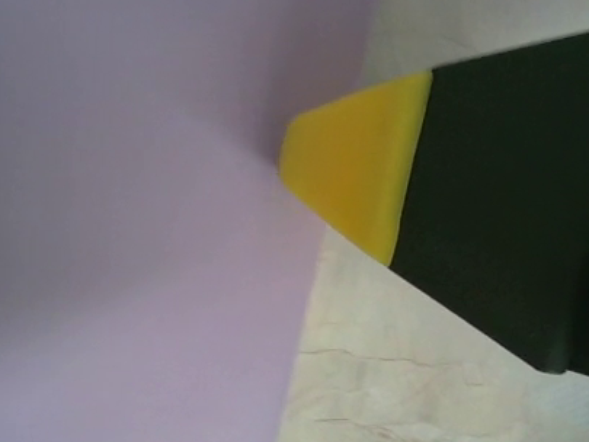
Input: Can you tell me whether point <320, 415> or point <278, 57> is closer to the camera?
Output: Point <278, 57> is the nearer one.
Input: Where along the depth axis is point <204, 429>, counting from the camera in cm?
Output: The camera is 15.0 cm from point <204, 429>.
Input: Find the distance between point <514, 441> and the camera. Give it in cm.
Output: Estimated at 29.8 cm.
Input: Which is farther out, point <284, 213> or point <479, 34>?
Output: Point <479, 34> lies farther out.
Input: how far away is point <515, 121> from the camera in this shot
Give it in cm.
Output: The camera is 9.7 cm from point <515, 121>.
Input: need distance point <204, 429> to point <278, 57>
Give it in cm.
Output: About 9.9 cm apart.
